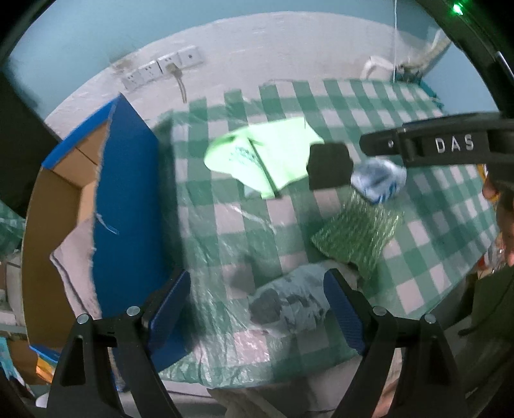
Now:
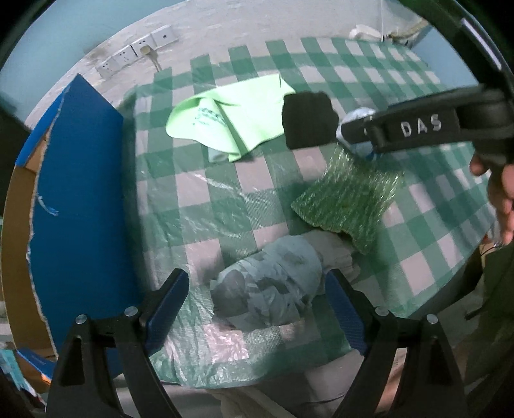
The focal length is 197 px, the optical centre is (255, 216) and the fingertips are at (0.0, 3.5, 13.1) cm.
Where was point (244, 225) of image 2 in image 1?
[272, 252]
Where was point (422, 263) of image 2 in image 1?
[414, 288]
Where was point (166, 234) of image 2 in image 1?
[206, 256]
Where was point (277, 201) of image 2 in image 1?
[299, 234]
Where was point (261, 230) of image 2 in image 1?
[286, 258]
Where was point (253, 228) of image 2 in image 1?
[280, 255]
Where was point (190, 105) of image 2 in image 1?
[226, 141]
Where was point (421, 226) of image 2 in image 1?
[416, 257]
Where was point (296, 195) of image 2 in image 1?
[315, 230]
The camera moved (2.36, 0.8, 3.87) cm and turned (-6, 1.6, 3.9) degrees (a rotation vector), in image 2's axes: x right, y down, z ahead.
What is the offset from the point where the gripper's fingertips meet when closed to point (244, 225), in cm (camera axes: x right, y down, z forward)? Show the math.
In image 1: (272, 252)
Lens distortion: small
Without the rotation = (272, 252) rotated by (6, -1.6, -3.9) degrees = (268, 230)
Shift in x = 268 − 244 = 24 px
Pixels from centre = 268 − 255 = 13 px
Depth = (focal length × move right − pixels from centre × move ahead) ÷ shift = (197 × 2.36 − 13 × 3.87) ÷ 24 = (464.92 − 50.31) ÷ 24 = 414.61 ÷ 24 = 17.3 cm
Right of the camera = (x − centre x) × depth ÷ focal length = (244 − 255) × 17.3 ÷ 197 = -1.0 cm
Down from the camera = (y − centre y) × depth ÷ focal length = (225 − 216) × 17.3 ÷ 197 = 0.8 cm
Offset = (right, down, depth) − fingertips = (-1.0, 0.8, 17.3) − (0.0, 3.5, 13.1) = (-1.0, -2.7, 4.2) cm
Would closing now pinch that exact spot? no
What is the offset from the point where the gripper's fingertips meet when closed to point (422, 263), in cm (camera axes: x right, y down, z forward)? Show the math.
In image 1: (414, 288)
Lens distortion: too large to triangulate
Depth by eye ≈ 13.5 cm
Right of the camera ≈ 16.0 cm
Down from the camera ≈ 4.5 cm
Offset = (right, down, depth) − fingertips = (16.0, 4.5, 13.5) − (0.0, 3.5, 13.1) = (16.0, 1.0, 0.4) cm
Would closing now pinch that exact spot? no
